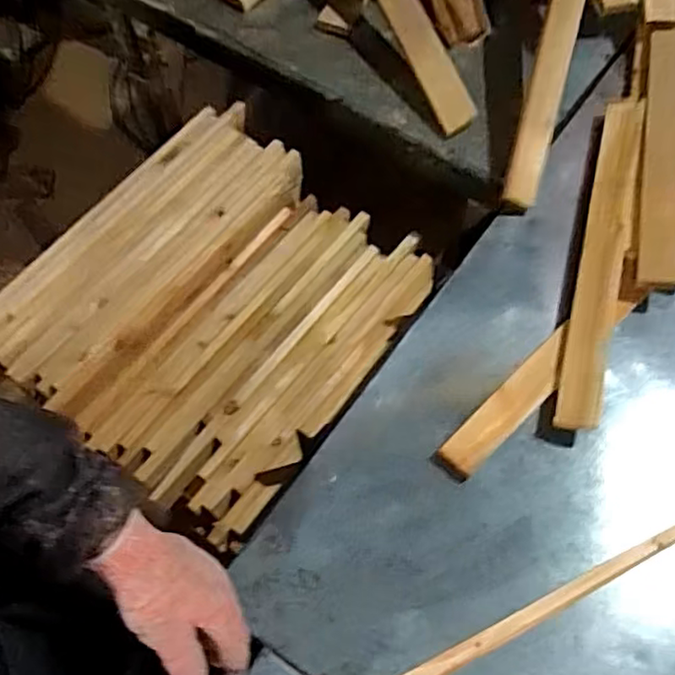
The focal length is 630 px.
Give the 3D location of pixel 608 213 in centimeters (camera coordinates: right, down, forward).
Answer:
(34.9, -14.7, 83.8)

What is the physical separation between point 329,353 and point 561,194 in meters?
0.380

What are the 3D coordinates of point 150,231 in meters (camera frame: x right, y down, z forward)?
(-0.266, -0.135, 0.984)

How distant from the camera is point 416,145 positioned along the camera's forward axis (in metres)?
0.955

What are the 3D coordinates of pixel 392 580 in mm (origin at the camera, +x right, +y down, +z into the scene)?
(60, 266, 636)

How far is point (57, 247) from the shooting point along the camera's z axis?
3.191 ft

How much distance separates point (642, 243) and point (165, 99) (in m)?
1.541

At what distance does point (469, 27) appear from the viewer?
3.165ft

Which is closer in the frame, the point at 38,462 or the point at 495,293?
the point at 38,462

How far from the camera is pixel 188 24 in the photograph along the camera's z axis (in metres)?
1.100

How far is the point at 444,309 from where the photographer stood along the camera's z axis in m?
0.808

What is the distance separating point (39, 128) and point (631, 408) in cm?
175.0

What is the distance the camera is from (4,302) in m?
0.894

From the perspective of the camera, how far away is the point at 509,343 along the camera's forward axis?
0.771 meters

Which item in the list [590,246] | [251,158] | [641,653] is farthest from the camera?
[251,158]

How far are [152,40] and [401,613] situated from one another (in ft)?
5.697

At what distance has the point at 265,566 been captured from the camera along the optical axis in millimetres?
648

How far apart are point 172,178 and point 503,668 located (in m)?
0.821

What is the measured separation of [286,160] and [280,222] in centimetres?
9.1

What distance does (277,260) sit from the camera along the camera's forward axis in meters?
1.010

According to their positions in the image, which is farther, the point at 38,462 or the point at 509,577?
the point at 509,577

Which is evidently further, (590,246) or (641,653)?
(590,246)

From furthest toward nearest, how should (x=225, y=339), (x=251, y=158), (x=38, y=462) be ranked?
(x=251, y=158) → (x=225, y=339) → (x=38, y=462)
